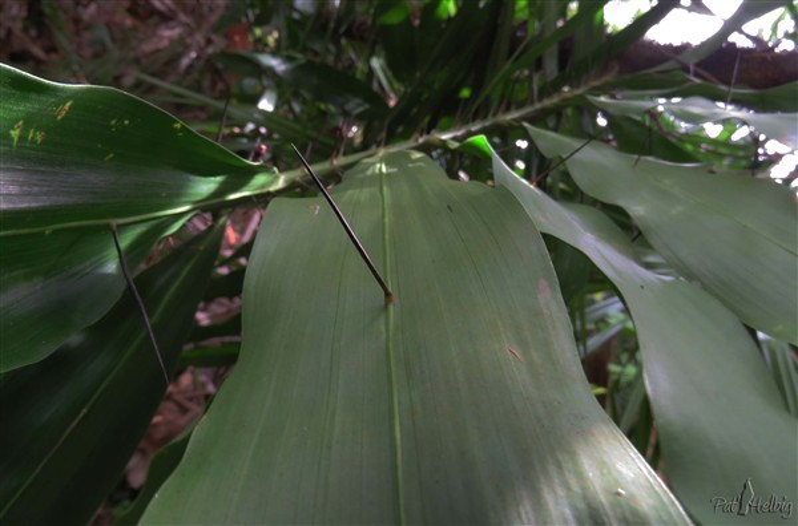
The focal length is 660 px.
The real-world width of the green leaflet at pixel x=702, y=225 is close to 8 cm.
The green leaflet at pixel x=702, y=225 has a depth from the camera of 47 cm.
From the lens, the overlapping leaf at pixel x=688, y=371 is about 35 cm away.
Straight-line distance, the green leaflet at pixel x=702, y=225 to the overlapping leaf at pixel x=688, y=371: 15 cm.
